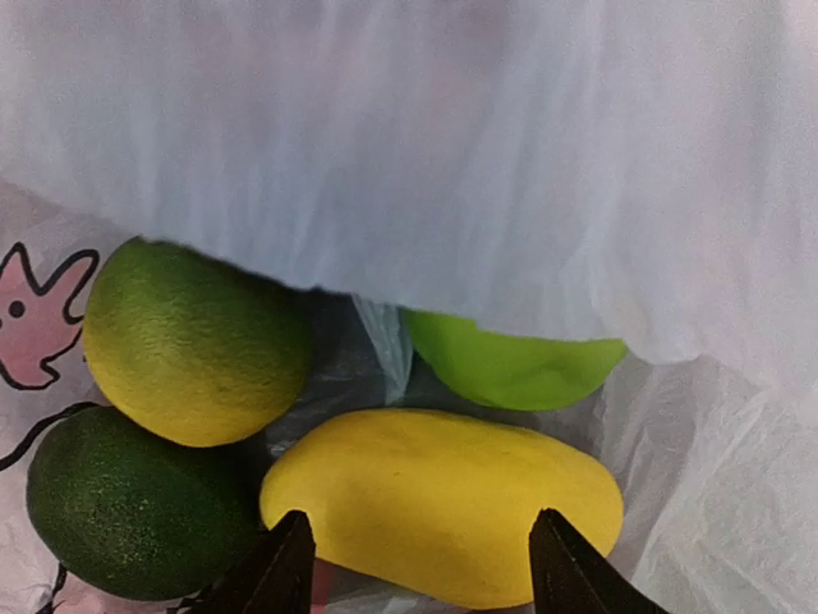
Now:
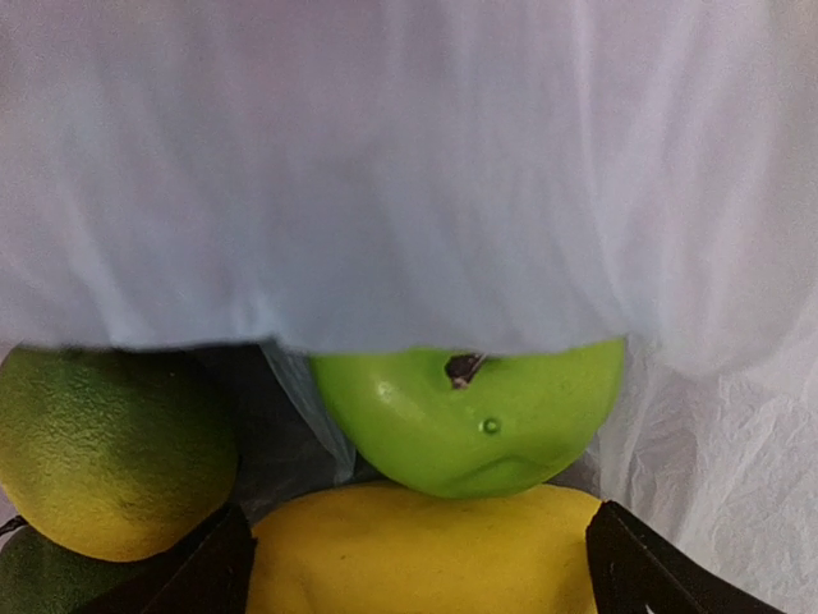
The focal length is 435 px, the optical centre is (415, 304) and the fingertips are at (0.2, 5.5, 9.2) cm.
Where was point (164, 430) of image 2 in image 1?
[267, 330]
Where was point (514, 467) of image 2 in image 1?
[553, 377]
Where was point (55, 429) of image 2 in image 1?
[173, 314]
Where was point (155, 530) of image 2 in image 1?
[238, 417]
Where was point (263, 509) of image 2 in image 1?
[315, 421]
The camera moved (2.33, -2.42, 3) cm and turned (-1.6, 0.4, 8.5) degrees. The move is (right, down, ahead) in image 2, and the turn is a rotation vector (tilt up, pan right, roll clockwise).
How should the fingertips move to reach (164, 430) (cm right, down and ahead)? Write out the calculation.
Match in image 1: (267, 330)
Lens distortion: too large to triangulate
Depth by eye ≈ 9.2 cm
Right of the camera ≈ -6.2 cm
Down from the camera ≈ 3.1 cm
From the fingertips = (right, down, depth) - fingertips = (-6.2, 3.1, 9.2) - (0.2, 5.5, 9.2) = (-6.4, -2.4, 0.0) cm
Between the fingers? no
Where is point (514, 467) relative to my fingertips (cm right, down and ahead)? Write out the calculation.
Match in image 1: (553, 377)
Lens distortion: small
With the camera's turn undone = (553, 377) rotated by (1.6, -0.4, -8.5) degrees = (557, 344)
Shift in y = 344 - 467 = -123 px
Pixels from centre = 344 - 304 = 40 px
Depth = (focal length * move down - pixels from centre * move ahead) / shift = (435 * (-2.42) - 40 * 3) / (-123) = (-1052.7 - 120) / (-123) = -1172.7 / (-123) = 9.5 cm
Right of the camera ≈ 2.3 cm
Down from the camera ≈ 3.8 cm
From the fingertips = (right, down, depth) - fingertips = (2.3, 3.8, 9.5) - (0.2, 5.5, 9.2) = (2.1, -1.7, 0.3) cm
Between the fingers? maybe
